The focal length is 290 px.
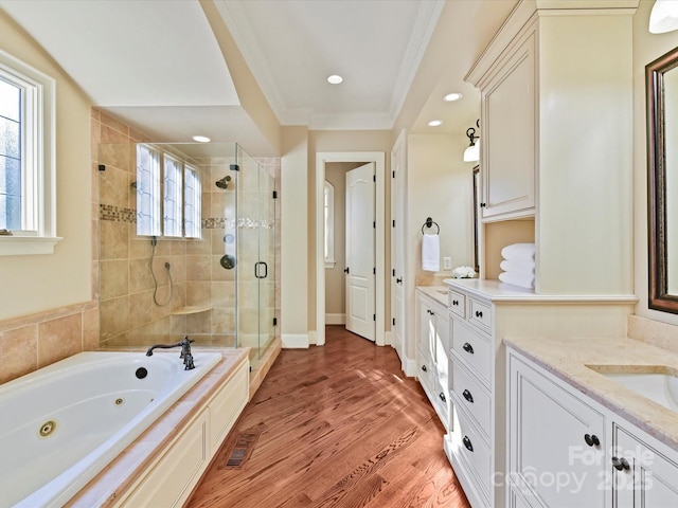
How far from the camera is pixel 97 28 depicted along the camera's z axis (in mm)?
1570

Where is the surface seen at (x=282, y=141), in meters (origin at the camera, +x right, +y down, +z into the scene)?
(-0.67, -1.33, 3.43)

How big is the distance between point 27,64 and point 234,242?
1.65 meters

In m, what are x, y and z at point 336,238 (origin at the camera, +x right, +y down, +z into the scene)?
(-0.04, -0.25, 4.65)

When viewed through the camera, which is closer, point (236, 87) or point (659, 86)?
point (659, 86)

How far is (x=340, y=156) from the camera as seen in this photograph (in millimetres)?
3514

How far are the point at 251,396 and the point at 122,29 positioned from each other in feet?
8.24

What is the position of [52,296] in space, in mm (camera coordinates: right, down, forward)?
(-1698, 254, 1724)

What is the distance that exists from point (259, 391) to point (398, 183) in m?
2.38

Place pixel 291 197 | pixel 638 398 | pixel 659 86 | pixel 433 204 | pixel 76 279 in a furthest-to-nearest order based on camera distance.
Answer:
pixel 291 197, pixel 433 204, pixel 76 279, pixel 659 86, pixel 638 398

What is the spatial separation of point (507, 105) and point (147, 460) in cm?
212

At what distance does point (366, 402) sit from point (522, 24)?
2.45 meters

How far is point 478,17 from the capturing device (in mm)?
1332

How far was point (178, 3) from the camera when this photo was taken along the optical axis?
1.51 meters

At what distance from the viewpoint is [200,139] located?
2730 mm

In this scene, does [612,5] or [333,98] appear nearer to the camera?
[612,5]

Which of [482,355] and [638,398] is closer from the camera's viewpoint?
[638,398]

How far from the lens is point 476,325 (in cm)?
136

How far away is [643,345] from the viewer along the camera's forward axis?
42.0 inches

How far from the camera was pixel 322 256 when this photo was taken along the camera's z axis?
3.49 m

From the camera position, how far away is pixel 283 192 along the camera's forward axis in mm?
3430

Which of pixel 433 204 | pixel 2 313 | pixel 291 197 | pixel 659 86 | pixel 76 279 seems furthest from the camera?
pixel 291 197

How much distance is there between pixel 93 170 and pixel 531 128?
2653 millimetres
